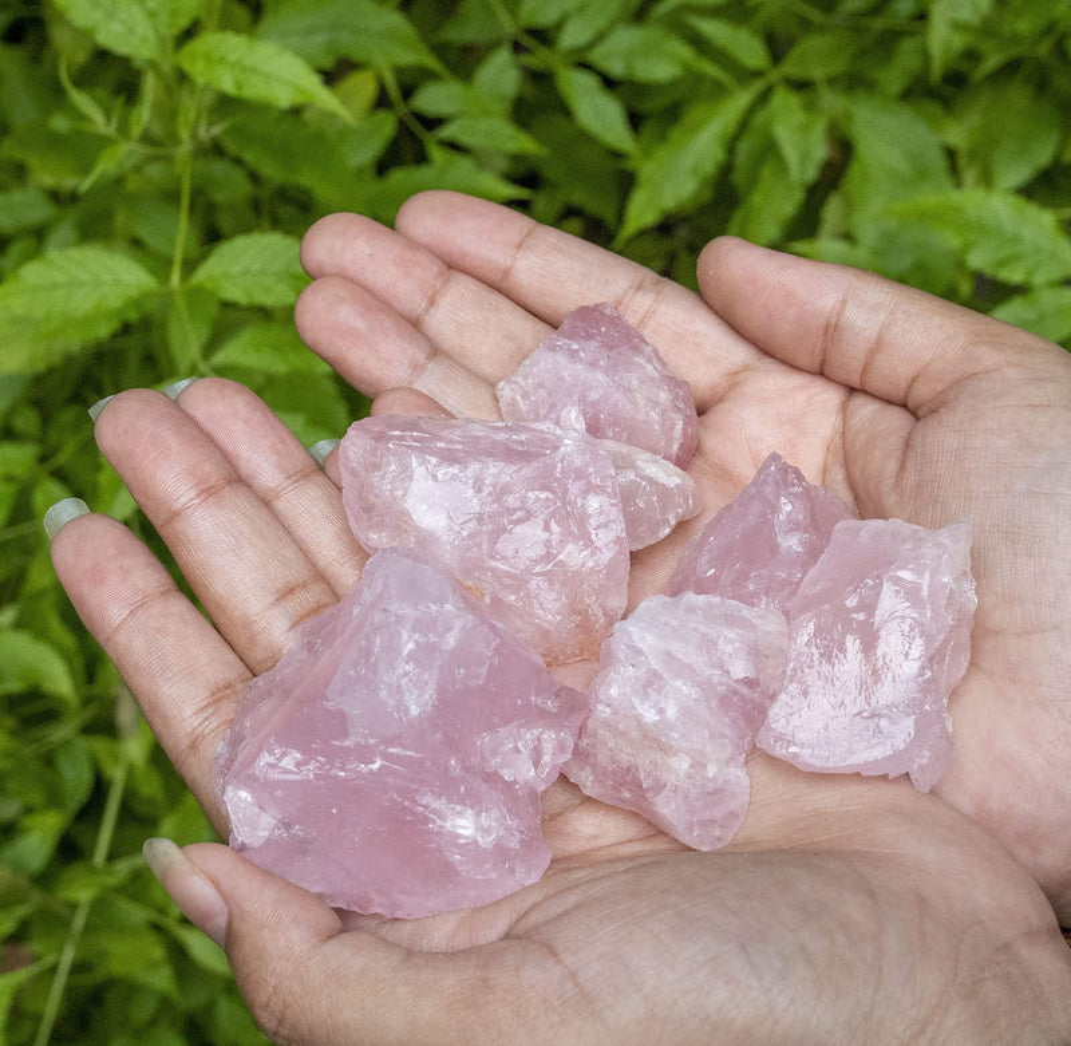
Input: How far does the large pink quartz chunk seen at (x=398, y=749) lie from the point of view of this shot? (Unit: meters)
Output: 0.304 meters
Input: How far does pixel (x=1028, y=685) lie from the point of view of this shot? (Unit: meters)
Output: 0.312 meters
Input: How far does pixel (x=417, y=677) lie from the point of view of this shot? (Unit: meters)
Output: 0.308 meters
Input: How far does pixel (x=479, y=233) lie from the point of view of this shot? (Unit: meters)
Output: 0.394 meters
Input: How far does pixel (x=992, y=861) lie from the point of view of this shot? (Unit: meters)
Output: 0.291 meters
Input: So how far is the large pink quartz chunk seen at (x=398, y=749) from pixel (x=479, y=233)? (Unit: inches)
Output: 5.6 inches
